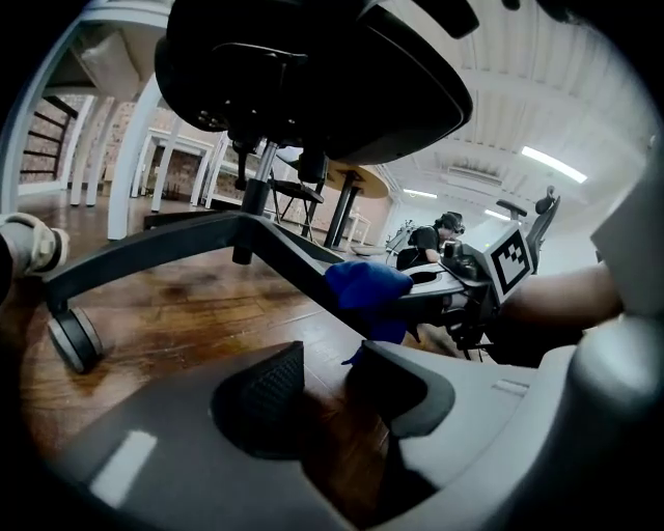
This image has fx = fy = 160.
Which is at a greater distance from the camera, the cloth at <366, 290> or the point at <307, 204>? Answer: point at <307, 204>
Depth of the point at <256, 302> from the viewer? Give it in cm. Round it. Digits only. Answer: 31
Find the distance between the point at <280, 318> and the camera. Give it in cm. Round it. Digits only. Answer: 28
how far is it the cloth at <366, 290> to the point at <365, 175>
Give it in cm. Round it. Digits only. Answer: 139
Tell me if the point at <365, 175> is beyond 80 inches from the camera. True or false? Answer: False
